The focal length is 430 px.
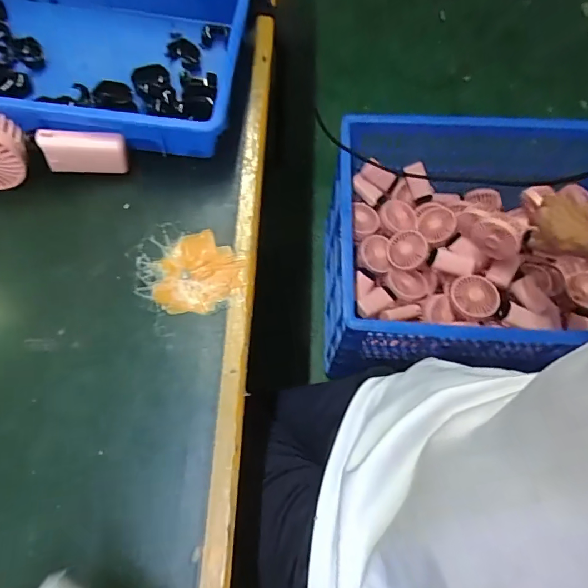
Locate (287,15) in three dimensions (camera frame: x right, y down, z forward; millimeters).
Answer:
(-22, -823, 1233)

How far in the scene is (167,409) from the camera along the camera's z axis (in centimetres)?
36.9

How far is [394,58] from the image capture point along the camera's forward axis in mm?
1464

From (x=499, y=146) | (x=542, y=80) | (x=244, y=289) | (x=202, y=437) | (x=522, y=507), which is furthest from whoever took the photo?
(x=542, y=80)

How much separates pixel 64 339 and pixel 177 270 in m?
0.118

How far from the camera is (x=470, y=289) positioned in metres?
0.842

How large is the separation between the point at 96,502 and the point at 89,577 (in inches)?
1.87

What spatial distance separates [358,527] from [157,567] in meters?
0.179

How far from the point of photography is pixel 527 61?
1.575 meters

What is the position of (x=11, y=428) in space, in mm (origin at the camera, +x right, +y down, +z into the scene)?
(-234, 110, 356)

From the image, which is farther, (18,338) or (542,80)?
(542,80)

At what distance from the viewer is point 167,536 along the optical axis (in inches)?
13.17

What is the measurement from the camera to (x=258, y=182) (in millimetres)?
452

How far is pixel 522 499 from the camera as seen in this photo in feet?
0.762

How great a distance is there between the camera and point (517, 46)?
61.83 inches

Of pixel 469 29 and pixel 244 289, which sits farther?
pixel 469 29

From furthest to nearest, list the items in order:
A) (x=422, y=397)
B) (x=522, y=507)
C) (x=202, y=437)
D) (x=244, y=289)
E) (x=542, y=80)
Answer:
(x=542, y=80), (x=422, y=397), (x=244, y=289), (x=202, y=437), (x=522, y=507)

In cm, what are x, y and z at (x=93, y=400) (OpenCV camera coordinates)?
(-17.1, 9.0, 36.8)

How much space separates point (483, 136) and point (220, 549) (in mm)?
919

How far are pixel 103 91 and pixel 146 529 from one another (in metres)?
0.431

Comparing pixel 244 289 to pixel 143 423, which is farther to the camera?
pixel 244 289

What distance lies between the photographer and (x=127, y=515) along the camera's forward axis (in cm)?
33.8

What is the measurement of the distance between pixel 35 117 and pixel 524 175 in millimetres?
1006
